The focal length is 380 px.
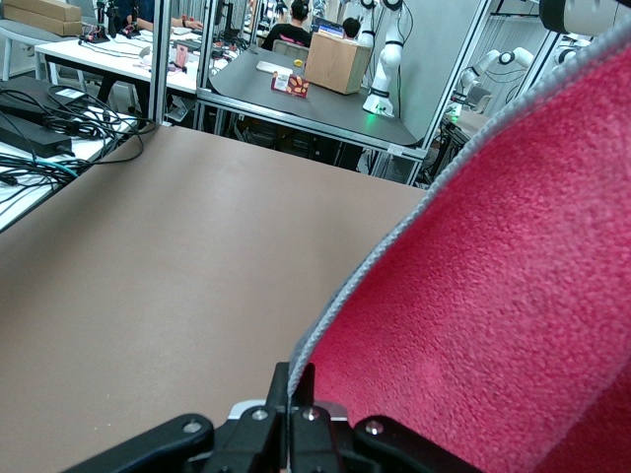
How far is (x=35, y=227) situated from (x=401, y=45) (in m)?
2.10

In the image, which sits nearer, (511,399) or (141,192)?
(511,399)

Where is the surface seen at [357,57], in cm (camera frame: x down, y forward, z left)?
(-117.7, 244.2, -25.0)

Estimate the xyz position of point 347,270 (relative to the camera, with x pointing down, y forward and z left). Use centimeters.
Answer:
(6.7, 85.8, -6.5)

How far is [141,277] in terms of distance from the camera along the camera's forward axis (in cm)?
65.5

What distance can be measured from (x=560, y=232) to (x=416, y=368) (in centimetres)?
7.4

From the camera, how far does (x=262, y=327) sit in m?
0.64

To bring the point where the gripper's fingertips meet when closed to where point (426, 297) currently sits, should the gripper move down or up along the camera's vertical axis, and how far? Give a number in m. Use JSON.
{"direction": "up", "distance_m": 0.041}

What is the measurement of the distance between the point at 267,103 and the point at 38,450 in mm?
1707

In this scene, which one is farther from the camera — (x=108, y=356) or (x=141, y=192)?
(x=141, y=192)

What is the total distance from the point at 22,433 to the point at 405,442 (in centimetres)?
48.2

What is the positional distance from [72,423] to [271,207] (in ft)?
2.22

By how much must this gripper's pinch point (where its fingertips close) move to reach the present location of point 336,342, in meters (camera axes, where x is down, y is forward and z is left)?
(-0.018, 0.003, -0.018)

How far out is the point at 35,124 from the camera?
0.96 m

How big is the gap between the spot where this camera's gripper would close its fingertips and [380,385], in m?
0.04

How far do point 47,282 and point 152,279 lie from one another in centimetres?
15.1

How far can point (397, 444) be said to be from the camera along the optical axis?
101mm

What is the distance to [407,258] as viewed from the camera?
14.3cm

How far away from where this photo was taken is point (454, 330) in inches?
5.47

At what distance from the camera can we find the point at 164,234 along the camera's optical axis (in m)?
0.78

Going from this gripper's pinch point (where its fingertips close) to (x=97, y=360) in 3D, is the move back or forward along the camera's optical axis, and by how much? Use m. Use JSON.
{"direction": "forward", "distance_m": 0.337}

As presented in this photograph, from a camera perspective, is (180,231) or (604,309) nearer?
(604,309)

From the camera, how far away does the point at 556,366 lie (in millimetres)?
118

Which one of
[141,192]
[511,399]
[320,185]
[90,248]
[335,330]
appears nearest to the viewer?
[511,399]

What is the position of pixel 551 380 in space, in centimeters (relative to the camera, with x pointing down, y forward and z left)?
(4.4, 12.0, -7.4)

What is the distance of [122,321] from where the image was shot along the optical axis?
1.857 feet

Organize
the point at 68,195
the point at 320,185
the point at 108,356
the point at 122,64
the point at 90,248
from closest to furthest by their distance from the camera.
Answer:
1. the point at 108,356
2. the point at 90,248
3. the point at 68,195
4. the point at 320,185
5. the point at 122,64
